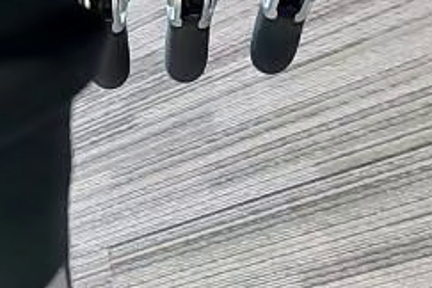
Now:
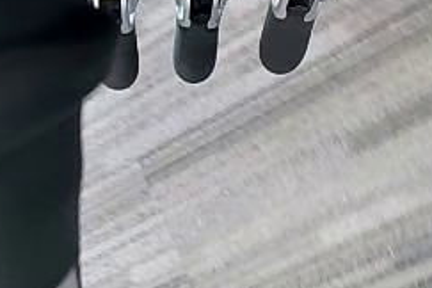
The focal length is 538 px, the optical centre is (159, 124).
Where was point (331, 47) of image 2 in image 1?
[296, 180]
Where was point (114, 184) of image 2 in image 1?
[82, 266]
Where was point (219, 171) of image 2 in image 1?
[176, 276]
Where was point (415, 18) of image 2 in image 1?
[376, 169]
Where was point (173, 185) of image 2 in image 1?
[132, 280]
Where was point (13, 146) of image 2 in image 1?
on the gripper
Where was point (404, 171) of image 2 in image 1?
out of view
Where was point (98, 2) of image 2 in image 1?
on the gripper
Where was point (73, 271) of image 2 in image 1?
on the gripper
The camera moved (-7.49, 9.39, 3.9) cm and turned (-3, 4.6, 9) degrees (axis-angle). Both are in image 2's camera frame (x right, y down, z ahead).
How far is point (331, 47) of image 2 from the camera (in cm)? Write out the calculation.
Same point in image 1: (296, 180)
Lens distortion: small
Corrected for the turn = (296, 180) rotated by (3, -4.6, -9) degrees = (255, 133)
Parallax in y = 133 - 47 = 86 px
Pixels from centre = 133 - 124 = 9 px
Depth = (focal length * move down - pixels from centre * move ahead) / parallax = (538 * 9.39 - 9 * 3.9) / 86 = (5051.82 - 35.1) / 86 = 5016.72 / 86 = 58.3 cm
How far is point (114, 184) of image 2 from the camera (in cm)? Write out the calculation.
Same point in image 1: (82, 266)
Lens distortion: small
Corrected for the turn = (82, 266) rotated by (3, -4.6, -9) degrees = (60, 252)
Parallax in y = 252 - 184 = 68 px
Pixels from centre = 252 - 124 = 128 px
Depth = (focal length * move down - pixels from centre * move ahead) / parallax = (538 * 9.39 - 128 * 3.9) / 68 = (5051.82 - 499.2) / 68 = 4552.62 / 68 = 67.0 cm
